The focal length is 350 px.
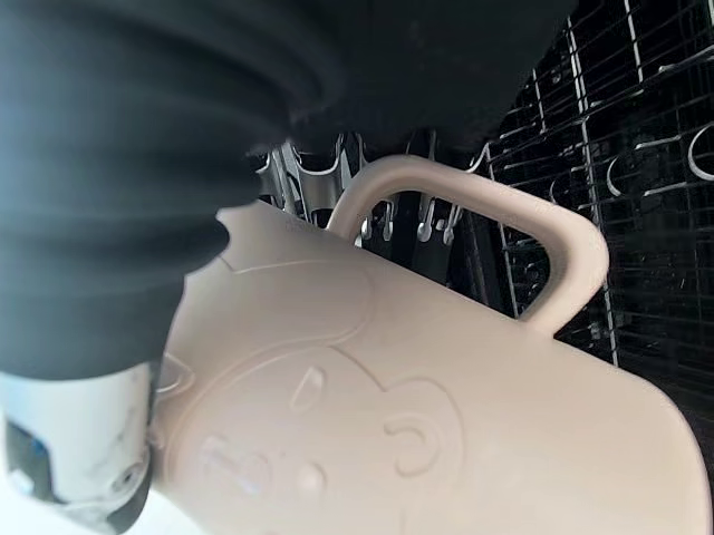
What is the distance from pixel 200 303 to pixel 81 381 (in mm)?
26

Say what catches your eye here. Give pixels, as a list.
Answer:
- handle (500, 198)

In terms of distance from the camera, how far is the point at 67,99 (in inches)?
1.34

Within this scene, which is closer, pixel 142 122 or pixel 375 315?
pixel 142 122

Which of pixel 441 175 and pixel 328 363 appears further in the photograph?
pixel 441 175

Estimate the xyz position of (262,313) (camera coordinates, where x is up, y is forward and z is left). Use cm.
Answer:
(-0.6, 6.9, 1.5)

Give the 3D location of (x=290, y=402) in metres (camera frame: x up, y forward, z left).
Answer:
(-0.021, 0.061, 0.009)

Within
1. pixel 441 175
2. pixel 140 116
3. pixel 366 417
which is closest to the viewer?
pixel 140 116

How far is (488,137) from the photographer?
93mm

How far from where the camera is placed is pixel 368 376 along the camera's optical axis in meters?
0.064

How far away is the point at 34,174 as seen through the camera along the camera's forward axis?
1.41 inches

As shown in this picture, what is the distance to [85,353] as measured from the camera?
45mm

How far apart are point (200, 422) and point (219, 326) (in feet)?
0.057

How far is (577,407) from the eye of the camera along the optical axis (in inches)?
2.40

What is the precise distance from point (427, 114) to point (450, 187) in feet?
0.068

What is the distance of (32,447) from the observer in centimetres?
4.7

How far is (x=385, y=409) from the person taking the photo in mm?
60
